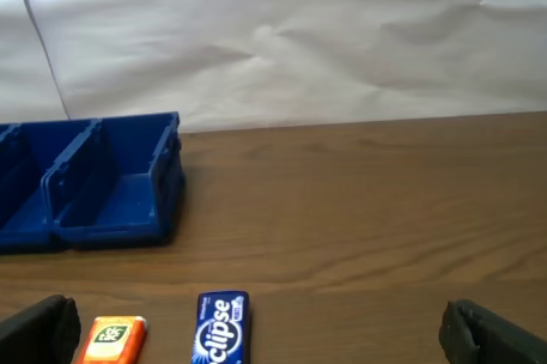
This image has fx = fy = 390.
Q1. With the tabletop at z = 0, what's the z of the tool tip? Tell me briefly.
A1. The tips are 16.6 centimetres up.

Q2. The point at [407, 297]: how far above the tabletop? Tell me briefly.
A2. It's 0.0 centimetres up.

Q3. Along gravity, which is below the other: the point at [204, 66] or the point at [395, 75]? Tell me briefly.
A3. The point at [395, 75] is lower.

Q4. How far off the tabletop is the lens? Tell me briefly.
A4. The camera is at 24.3 centimetres.

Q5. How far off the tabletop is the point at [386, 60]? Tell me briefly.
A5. It's 9.9 centimetres up.

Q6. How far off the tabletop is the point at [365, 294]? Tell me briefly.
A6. It's 0.0 centimetres up.

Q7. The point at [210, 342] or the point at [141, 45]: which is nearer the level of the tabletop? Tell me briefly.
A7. The point at [210, 342] is lower.

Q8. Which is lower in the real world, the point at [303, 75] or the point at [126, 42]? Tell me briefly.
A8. The point at [303, 75] is lower.

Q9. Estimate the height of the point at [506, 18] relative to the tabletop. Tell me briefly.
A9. It's 14.7 centimetres up.

